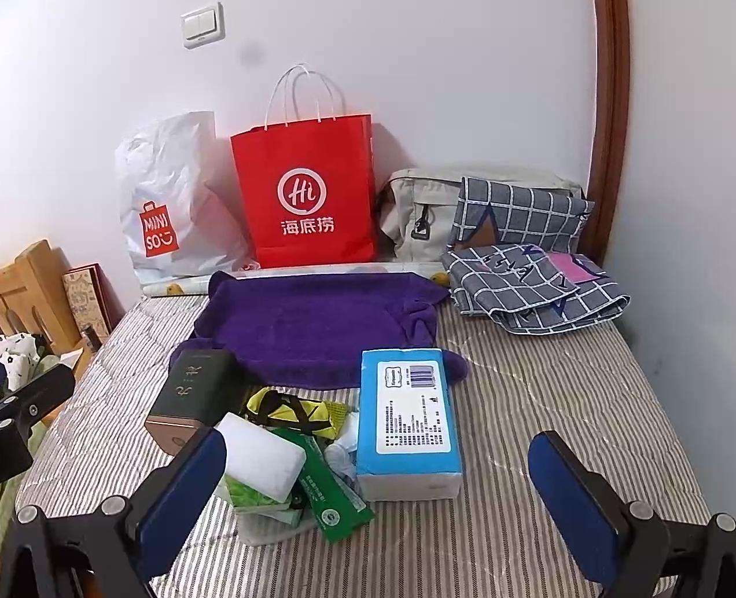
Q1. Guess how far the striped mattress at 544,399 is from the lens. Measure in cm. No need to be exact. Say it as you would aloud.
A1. Thirty-eight centimetres.

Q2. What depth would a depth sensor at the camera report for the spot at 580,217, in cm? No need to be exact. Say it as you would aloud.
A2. Fifty-five centimetres.

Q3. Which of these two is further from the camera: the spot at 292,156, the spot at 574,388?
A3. The spot at 292,156.

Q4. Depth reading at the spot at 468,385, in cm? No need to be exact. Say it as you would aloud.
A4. Forty-one centimetres.

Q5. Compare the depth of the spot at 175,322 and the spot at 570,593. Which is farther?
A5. The spot at 175,322.

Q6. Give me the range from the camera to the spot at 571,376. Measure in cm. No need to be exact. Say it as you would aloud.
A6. Forty-one centimetres.

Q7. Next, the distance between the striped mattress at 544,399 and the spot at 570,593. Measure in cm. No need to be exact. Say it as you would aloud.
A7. Twenty-four centimetres.

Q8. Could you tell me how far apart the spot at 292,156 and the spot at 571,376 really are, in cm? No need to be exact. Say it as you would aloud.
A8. Fifty-four centimetres.

